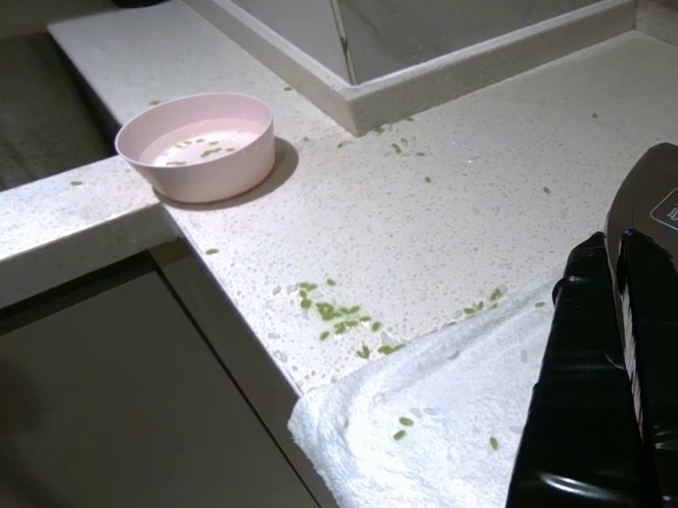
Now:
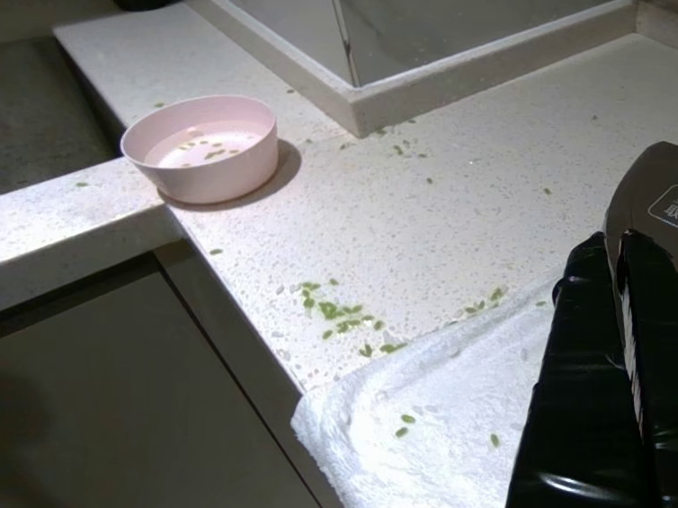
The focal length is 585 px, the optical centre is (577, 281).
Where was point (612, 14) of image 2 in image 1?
[612, 11]
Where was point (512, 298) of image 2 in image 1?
[512, 298]
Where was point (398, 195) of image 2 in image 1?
[396, 194]
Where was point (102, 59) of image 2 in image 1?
[97, 56]
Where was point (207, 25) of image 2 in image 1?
[203, 22]
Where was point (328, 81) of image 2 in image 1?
[325, 79]
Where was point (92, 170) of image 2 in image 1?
[86, 168]
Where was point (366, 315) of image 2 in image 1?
[363, 315]
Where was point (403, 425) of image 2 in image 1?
[401, 428]
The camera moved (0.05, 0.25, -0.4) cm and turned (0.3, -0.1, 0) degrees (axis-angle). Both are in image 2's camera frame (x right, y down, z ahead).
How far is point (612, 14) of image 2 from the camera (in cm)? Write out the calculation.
Same point in image 1: (612, 11)
Lens distortion: small
With the camera's turn undone = (612, 11) rotated by (-0.3, 0.1, 0) degrees = (613, 15)
Parallax in x = 613 - 612 = 1 px, too small to triangulate
Estimated depth ≈ 74.3 cm
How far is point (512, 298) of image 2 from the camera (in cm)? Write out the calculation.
Same point in image 1: (512, 298)
Lens distortion: small
With the camera's turn undone = (512, 298) rotated by (-0.3, 0.1, 0) degrees = (513, 301)
Parallax in y = 301 - 298 = 3 px, too small to triangulate
Estimated depth ≈ 42.1 cm
